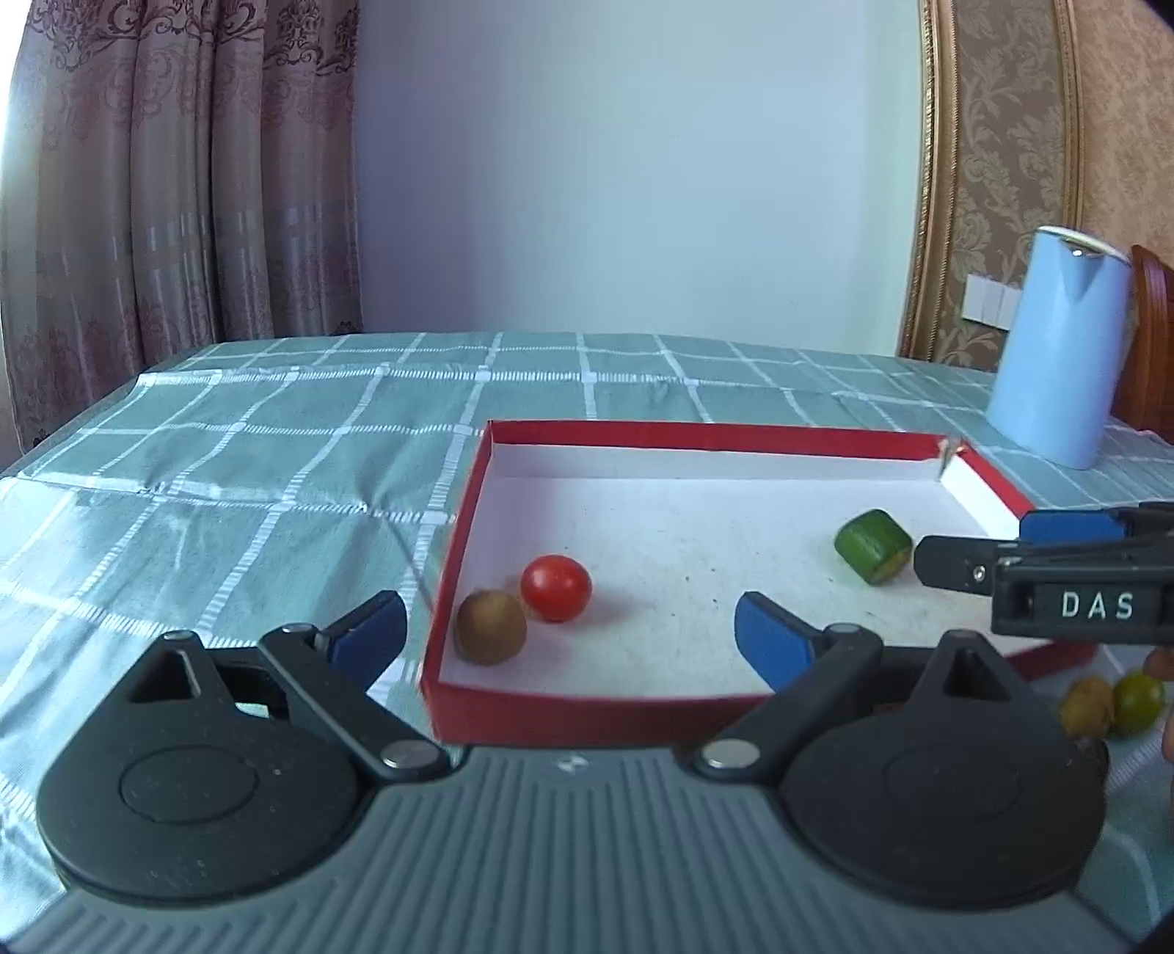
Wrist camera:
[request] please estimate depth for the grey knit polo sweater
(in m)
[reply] I can't find the grey knit polo sweater in this picture.
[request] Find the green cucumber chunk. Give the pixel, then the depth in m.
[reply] (874,547), 0.230 metres
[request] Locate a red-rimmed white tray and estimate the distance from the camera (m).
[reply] (734,434), 0.318 metres
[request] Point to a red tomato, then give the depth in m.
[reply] (556,588), 0.207 metres
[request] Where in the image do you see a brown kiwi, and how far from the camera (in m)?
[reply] (490,628), 0.184 metres
